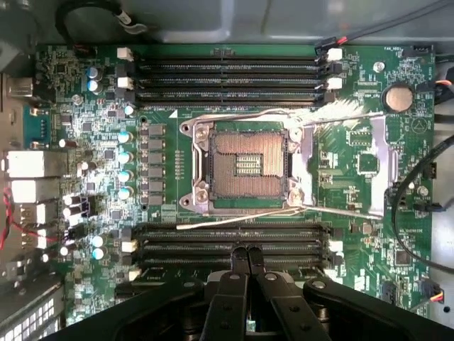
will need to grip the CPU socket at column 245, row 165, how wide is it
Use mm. 84 mm
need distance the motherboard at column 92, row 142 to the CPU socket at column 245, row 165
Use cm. 11.7 cm
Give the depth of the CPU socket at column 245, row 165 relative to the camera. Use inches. 8.3 in
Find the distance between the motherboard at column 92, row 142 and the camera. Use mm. 212 mm
